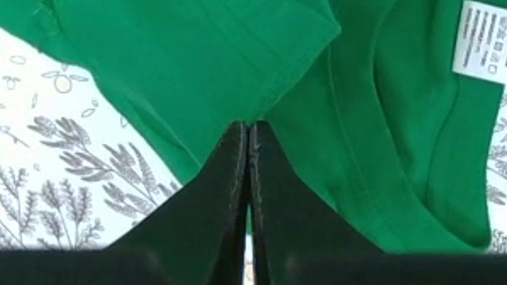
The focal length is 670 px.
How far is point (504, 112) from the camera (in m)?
0.295
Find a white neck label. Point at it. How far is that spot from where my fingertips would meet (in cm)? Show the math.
Where the fingertips would meet: at (248, 135), depth ≈ 14.9 cm
White neck label: at (492, 39), depth ≈ 28.0 cm
Forward = object depth − fingertip depth = 28.0 − 14.9 = 13.1 cm
Right of the fingertips ≈ 10.1 cm
Down from the fingertips ≈ -2.3 cm
Total distance = √(forward² + right² + down²) = √(13.1² + 10.1² + (-2.3)²) = 16.7 cm
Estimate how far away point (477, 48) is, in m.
0.280
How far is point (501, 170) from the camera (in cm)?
30.1
